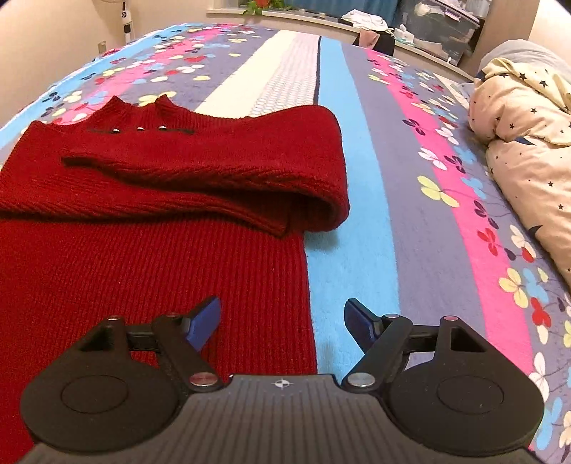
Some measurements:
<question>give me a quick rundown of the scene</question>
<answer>A dark red garment is laid out, partly folded, on a bed cover with colorful stripes and flowers. Two black gripper fingers show at the bottom edge. A bunched cream fabric with a print sits at the right, and there's a ledge with some items at the back.</answer>
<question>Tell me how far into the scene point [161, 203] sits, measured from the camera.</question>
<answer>0.225 metres</answer>
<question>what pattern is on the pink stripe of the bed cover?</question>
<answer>Small multicolored flowers</answer>
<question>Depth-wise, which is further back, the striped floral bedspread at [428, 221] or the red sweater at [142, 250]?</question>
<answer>the striped floral bedspread</answer>
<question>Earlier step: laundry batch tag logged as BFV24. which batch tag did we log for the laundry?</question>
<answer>BFV24</answer>
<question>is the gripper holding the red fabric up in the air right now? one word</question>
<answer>No</answer>
